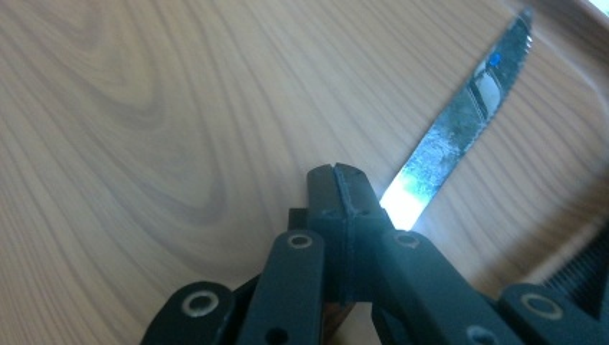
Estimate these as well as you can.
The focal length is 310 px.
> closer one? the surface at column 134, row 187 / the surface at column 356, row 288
The surface at column 356, row 288.
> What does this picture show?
It shows my black gripper above a knife with a shiny metal blade, lying on a wood-grain surface.
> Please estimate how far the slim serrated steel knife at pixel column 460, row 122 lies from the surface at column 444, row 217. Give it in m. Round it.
Roughly 0.03 meters in a straight line.
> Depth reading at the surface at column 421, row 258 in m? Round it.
Maybe 0.06 meters.
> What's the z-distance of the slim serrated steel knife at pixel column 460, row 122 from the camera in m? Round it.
It's roughly 0.11 meters from the lens.
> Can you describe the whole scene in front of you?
A shiny metal knife lies on a light brown surface with a wood-grain pattern, its blade pointing toward the upper right. My black gripper is over the lower part of the view, covering part of the knife. A dark, ridged thing is partly visible at the lower right edge.
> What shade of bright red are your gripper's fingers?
They aren't red; they're black.
